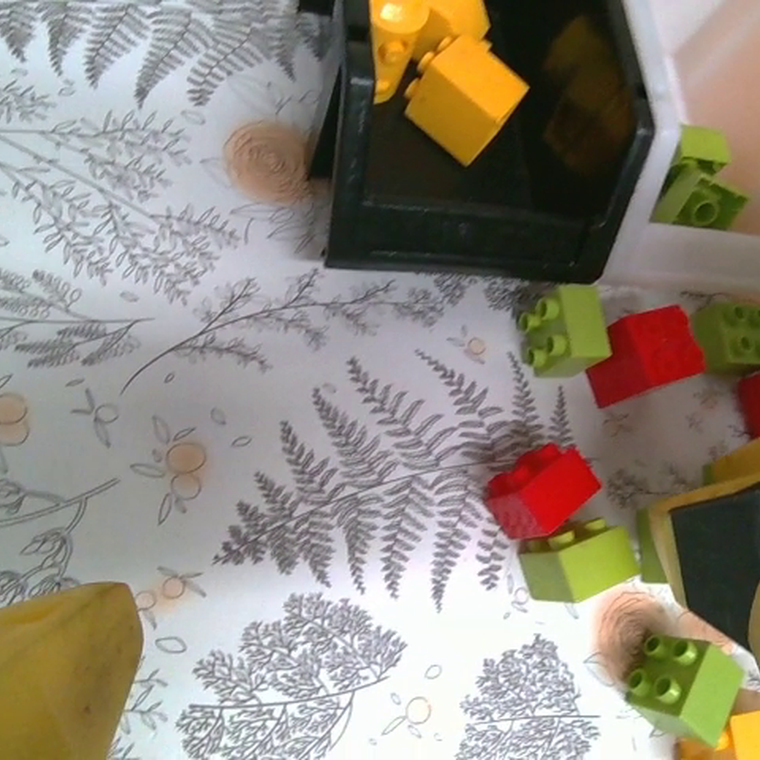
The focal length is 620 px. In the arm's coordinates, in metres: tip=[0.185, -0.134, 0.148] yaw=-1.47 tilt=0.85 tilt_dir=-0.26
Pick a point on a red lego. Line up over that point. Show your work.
Red lego: at (531, 499)
Spot straight below the gripper: (296, 598)
Error right in the image ≈ 0.078 m
Error up in the image ≈ 0.033 m
Image right, in the arm's axes = (cos(yaw), sin(yaw)) = (cos(-1.47), sin(-1.47)) = (0.101, -0.995)
Image up, in the arm's axes = (-sin(yaw), cos(yaw)) = (0.995, 0.101)
Move = error right × image right + error up × image up = 0.078 × (0.101, -0.995) + 0.033 × (0.995, 0.101) = (0.041, -0.074) m
Goal = tip + move = (0.185, -0.134) + (0.041, -0.074) = (0.226, -0.208) m
Distance to move = √(0.041² + (-0.074)²) = 0.085 m
Lined up before moving (within 0.02 m)? 0.085 ≥ 0.02, so no
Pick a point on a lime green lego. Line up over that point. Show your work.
Lime green lego: at (686, 684)
Spot straight below the gripper: (296, 598)
Error right in the image ≈ 0.140 m
Error up in the image ≈ -0.032 m
Image right, in the arm's axes = (cos(yaw), sin(yaw)) = (cos(-1.47), sin(-1.47)) = (0.101, -0.995)
Image up, in the arm's axes = (-sin(yaw), cos(yaw)) = (0.995, 0.101)
Move = error right × image right + error up × image up = 0.140 × (0.101, -0.995) + (-0.032) × (0.995, 0.101) = (-0.018, -0.143) m
Goal = tip + move = (0.185, -0.134) + (-0.018, -0.143) = (0.167, -0.277) m
Distance to move = √((-0.018)² + (-0.143)²) = 0.144 m
Lined up before moving (within 0.02 m)? 0.144 ≥ 0.02, so no
